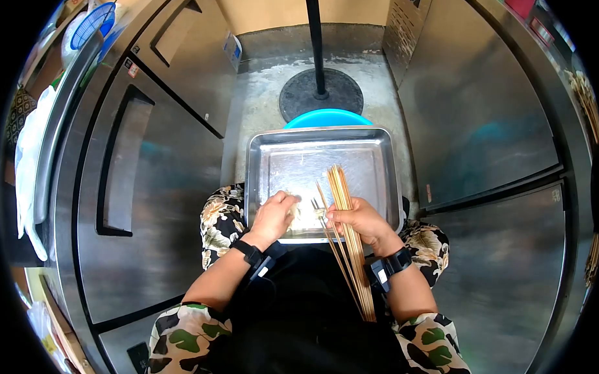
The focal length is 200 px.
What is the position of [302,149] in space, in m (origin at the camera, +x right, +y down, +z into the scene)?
(0.007, -0.103, 0.544)

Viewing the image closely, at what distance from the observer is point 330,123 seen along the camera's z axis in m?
0.556

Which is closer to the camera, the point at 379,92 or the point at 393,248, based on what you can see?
the point at 393,248

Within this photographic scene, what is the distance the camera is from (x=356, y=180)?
0.515m

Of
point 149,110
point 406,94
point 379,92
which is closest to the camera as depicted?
point 149,110

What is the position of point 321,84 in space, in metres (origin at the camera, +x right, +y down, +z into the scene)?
(0.096, -0.461, 0.813)

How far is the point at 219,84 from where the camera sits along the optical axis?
0.661m

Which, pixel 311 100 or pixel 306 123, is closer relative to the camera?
pixel 306 123

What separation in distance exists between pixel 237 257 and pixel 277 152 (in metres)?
0.310

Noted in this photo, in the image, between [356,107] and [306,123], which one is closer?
[306,123]

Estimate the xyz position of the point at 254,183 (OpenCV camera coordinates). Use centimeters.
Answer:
(-12.0, -1.0, 52.1)

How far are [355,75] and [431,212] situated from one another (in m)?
0.848

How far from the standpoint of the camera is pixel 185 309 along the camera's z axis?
0.225 m

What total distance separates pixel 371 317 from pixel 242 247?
30.0 centimetres

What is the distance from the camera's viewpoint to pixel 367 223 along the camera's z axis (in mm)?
325

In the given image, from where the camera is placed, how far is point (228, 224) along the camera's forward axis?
0.421m

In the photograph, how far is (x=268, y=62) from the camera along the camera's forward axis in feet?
3.348

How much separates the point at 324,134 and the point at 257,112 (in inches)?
23.15

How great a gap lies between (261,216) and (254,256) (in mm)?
91

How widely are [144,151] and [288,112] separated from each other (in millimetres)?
694

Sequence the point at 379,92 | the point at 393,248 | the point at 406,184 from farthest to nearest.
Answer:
the point at 379,92
the point at 406,184
the point at 393,248

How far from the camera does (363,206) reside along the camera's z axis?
35.2 cm

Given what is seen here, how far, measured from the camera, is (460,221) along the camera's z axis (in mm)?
419
